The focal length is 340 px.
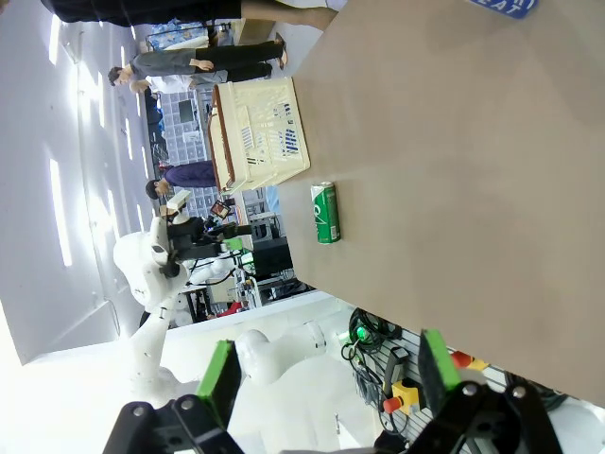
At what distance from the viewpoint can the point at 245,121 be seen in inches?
30.60

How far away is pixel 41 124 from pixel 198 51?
1723 millimetres

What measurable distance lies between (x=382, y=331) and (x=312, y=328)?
0.232m

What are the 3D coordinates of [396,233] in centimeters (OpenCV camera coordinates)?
(14.2, -0.3, 53.0)

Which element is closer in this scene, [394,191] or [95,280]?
[394,191]

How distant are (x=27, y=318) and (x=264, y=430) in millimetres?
1804

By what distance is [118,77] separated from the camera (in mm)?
2681

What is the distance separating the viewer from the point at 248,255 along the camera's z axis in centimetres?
309.0

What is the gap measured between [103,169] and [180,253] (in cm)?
465.5

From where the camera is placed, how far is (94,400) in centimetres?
153.9

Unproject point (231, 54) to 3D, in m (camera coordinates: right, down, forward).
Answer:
(-0.751, -1.781, 2.999)

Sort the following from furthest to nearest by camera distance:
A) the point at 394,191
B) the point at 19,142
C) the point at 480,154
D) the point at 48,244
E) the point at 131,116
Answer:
the point at 131,116
the point at 48,244
the point at 19,142
the point at 394,191
the point at 480,154

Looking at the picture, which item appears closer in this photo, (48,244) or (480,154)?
(480,154)

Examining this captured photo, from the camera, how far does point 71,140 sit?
3.271 m

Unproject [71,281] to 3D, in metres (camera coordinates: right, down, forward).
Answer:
(-2.212, 0.433, 2.662)

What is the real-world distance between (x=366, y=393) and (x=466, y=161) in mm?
947

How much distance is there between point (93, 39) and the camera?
426.2cm

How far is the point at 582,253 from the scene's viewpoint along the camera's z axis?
0.748ft

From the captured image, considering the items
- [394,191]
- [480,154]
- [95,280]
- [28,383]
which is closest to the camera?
[480,154]

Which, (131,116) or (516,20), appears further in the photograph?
(131,116)

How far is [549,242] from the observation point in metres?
0.263

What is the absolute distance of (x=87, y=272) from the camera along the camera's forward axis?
310.5cm

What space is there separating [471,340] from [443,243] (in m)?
0.134
